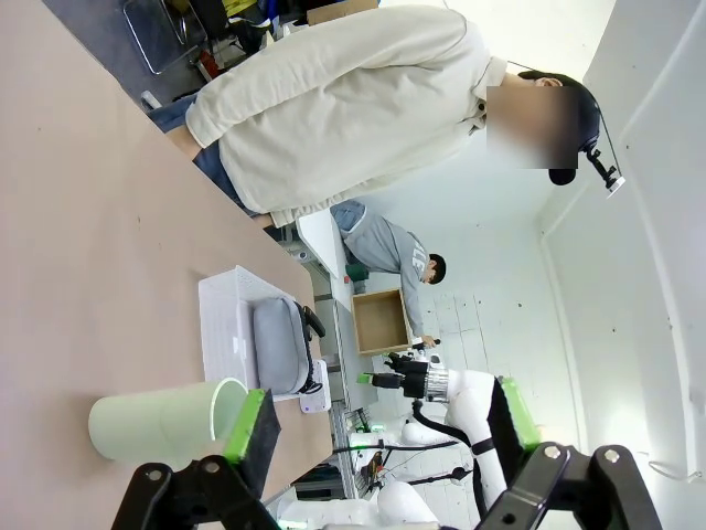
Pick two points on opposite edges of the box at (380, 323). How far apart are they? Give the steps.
Actual size ≈ 35.8 cm
Opposite edges: (376, 292), (385, 351)
Size in the image = sqrt((385 - 376)^2 + (351 - 292)^2) = 60 px
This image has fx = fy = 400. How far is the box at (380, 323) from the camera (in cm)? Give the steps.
Distance = focal length * actual size / size in the image = 400 * 35.8 / 60 = 238.7 cm
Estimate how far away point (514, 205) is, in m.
3.42
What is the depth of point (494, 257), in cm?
358.2
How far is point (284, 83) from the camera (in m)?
0.64
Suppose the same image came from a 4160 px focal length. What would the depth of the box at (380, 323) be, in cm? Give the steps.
Distance = focal length * actual size / size in the image = 4160 * 35.8 / 60 = 2482.1 cm
